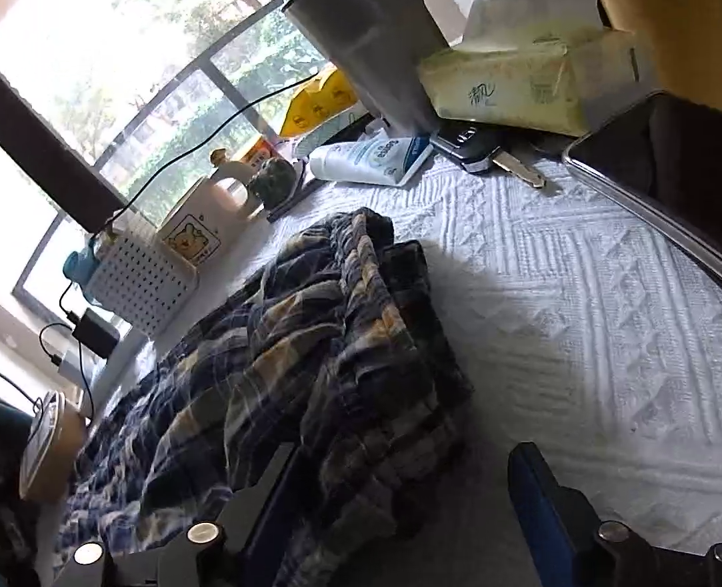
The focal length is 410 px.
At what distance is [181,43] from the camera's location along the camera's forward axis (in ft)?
5.094

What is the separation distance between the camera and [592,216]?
0.154m

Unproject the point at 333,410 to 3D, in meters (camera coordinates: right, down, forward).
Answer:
(-0.008, 0.032, 0.109)

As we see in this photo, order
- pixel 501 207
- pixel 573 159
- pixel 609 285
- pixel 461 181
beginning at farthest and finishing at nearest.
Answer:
pixel 461 181 → pixel 501 207 → pixel 573 159 → pixel 609 285

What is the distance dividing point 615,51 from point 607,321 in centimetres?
13.8

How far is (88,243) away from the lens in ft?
1.340

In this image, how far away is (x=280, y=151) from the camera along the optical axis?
0.470m

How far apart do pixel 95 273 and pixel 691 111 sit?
523mm

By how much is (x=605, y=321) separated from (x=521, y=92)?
121 millimetres

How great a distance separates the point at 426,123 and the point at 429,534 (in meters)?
0.262

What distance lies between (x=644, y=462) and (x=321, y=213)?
29.8cm

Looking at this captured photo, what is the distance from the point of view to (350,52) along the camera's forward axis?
247mm

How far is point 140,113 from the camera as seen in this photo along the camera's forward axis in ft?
5.308

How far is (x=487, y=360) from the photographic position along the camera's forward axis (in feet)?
0.479

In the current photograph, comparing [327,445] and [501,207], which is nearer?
[327,445]

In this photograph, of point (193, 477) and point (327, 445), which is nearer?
point (327, 445)

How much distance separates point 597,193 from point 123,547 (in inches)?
13.21

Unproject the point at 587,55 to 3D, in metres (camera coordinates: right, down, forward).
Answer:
(0.096, -0.112, 0.142)

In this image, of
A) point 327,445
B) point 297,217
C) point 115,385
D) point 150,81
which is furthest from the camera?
point 150,81

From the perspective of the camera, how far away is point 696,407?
0.085 m

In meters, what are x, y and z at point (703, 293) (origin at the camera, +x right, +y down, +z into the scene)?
(0.113, -0.004, 0.102)

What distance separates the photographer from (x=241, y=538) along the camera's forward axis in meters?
0.071

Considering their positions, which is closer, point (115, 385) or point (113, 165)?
point (115, 385)
